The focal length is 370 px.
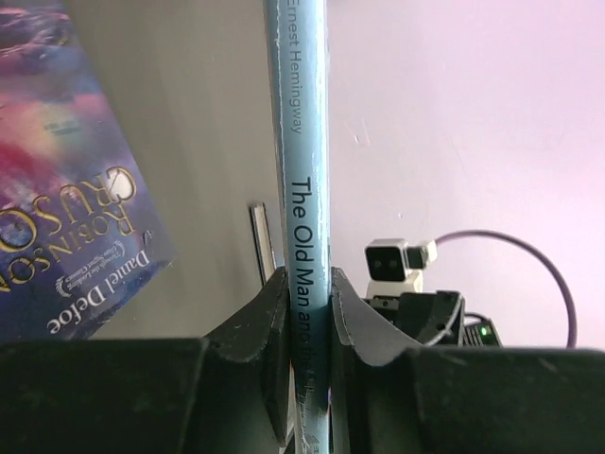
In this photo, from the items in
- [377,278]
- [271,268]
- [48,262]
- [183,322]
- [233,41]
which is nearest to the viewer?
[48,262]

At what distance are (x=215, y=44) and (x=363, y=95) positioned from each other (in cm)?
38.8

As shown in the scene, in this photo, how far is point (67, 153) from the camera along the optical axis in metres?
0.22

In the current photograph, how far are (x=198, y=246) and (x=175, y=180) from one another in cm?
6.7

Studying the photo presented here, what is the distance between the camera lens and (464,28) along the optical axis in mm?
718

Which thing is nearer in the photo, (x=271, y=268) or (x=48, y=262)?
(x=48, y=262)

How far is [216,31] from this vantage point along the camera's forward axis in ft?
1.64

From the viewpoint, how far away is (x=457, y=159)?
74.2cm

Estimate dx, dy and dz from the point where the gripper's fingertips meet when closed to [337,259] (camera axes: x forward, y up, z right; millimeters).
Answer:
(681, -52, 68)

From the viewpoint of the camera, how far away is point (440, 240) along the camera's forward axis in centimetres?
76.3

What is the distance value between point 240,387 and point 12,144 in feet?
0.68

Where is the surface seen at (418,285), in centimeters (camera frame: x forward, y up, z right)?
(38.9, -6.1, 11.7)

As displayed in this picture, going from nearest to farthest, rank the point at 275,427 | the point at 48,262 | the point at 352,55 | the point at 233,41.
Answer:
1. the point at 275,427
2. the point at 48,262
3. the point at 233,41
4. the point at 352,55

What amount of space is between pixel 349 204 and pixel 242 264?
42.4 cm

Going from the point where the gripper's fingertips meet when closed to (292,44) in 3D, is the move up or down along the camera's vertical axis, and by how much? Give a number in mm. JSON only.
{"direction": "up", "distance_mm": 60}

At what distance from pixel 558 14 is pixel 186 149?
724mm

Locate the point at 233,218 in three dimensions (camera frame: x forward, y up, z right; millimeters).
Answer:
(438, 10, -87)

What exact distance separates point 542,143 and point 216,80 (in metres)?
0.60

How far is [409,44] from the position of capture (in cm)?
75.0

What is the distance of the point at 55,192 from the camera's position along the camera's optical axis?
0.670ft

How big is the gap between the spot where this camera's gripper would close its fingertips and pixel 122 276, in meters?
0.15

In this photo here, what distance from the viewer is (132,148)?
0.982ft

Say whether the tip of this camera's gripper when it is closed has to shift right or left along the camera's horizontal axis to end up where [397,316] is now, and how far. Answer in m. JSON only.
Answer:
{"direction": "right", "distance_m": 0.085}

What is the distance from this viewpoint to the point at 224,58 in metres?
0.50

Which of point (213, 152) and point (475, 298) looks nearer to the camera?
point (213, 152)

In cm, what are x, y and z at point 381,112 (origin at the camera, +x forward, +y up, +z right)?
(77.8, 24.4, 15.6)

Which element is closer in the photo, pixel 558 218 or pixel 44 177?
pixel 44 177
